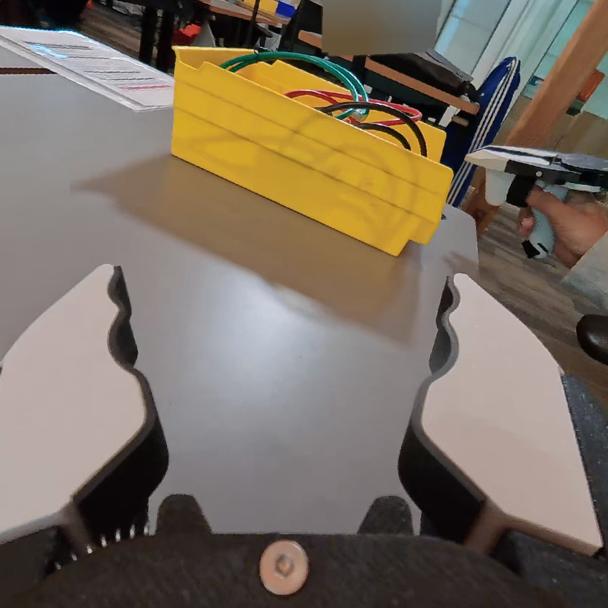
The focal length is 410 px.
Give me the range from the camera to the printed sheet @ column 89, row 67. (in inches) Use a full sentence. The distance from the camera to the printed sheet @ column 89, row 67 comes out to 22.4 inches.
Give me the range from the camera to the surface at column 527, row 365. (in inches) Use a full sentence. The distance from the camera to the surface at column 527, row 365 comes out to 3.4 inches.
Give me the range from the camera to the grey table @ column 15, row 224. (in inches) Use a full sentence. The distance from the camera to the grey table @ column 15, row 224 comes out to 10.2 inches.
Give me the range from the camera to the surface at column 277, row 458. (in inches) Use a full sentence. The distance from the camera to the surface at column 277, row 458 comes out to 7.8 inches.
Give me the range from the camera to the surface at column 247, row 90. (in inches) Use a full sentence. The distance from the camera to the surface at column 247, row 90 comes out to 14.4 inches.
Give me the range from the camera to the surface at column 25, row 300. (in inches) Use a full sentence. The distance from the camera to the surface at column 25, row 300 comes out to 8.5 inches.
